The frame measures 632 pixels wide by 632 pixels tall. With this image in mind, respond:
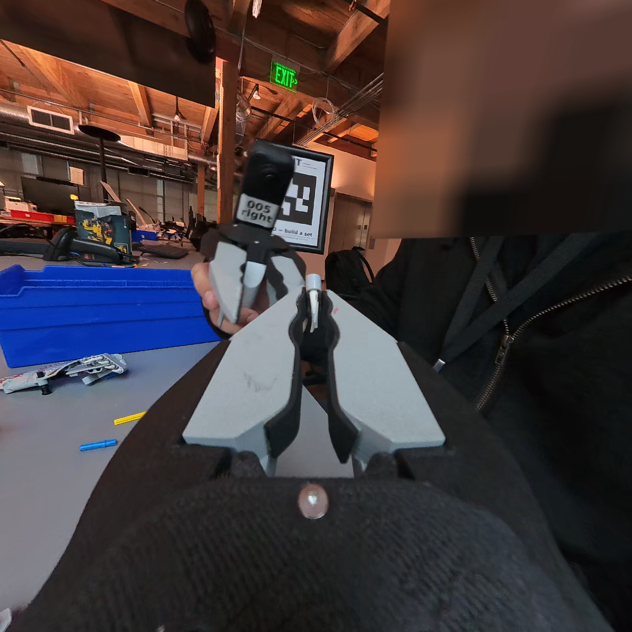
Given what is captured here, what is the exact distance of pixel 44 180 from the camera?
183.54 inches

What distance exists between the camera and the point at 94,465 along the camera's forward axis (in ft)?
0.673

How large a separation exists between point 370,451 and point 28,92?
7.865 metres

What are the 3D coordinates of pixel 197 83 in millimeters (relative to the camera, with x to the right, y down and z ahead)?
(-1466, -2865, 3267)

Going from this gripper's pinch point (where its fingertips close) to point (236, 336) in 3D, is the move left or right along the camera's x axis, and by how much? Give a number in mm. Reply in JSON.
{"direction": "left", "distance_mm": 29}

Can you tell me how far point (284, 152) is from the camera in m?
0.245

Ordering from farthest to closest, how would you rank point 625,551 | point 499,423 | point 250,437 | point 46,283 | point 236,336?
point 46,283 → point 499,423 → point 625,551 → point 236,336 → point 250,437

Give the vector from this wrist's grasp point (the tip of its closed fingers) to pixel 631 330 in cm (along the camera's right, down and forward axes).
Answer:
(21.4, 2.5, 2.7)

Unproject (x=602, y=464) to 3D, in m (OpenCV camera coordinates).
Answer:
(0.187, 0.097, 0.173)

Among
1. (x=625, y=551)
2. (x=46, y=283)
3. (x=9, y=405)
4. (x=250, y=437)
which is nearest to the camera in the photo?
(x=250, y=437)

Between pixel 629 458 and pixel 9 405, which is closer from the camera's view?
pixel 629 458

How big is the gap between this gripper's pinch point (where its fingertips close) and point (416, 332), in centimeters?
21.7

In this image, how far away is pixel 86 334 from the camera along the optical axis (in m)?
0.352

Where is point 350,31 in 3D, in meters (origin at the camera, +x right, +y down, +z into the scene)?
(0.388, -3.213, 2.994)

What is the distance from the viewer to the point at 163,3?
2.747 m

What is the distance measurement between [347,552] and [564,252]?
272mm

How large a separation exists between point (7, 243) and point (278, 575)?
116.6 centimetres

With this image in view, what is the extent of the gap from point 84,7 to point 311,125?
2955 mm

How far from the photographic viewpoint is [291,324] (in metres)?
0.103

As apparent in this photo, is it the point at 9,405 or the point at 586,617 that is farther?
the point at 9,405

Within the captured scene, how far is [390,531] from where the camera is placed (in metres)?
0.046

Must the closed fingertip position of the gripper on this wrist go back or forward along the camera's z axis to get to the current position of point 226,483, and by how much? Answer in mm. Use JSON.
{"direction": "back", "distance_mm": 100}

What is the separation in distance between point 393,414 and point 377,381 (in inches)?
0.46

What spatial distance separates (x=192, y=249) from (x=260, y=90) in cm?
304.7

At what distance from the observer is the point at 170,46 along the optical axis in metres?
3.050

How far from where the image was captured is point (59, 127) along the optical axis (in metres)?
4.846

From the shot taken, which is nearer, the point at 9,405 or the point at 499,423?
the point at 499,423
